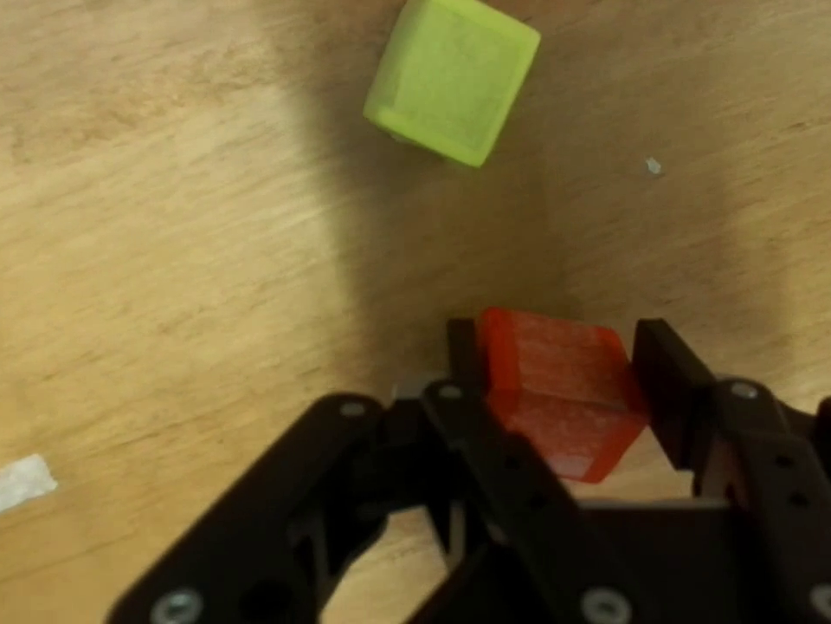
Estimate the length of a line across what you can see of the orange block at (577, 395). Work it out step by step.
Actual size ≈ 4.8 cm
Endpoints: (486, 310), (630, 445)
Size in pixels = √((630 - 486)² + (445 - 310)²) = 197 px
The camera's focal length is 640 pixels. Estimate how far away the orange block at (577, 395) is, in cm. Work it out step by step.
Depth = focal length · actual size / size in pixels = 640 · 4.8 / 197 = 15.6 cm
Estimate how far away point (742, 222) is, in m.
0.180
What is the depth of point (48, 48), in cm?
16.5
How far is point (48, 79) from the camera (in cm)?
16.7
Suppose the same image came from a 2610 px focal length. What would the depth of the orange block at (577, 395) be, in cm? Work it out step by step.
Depth = focal length · actual size / size in pixels = 2610 · 4.8 / 197 = 63.6 cm
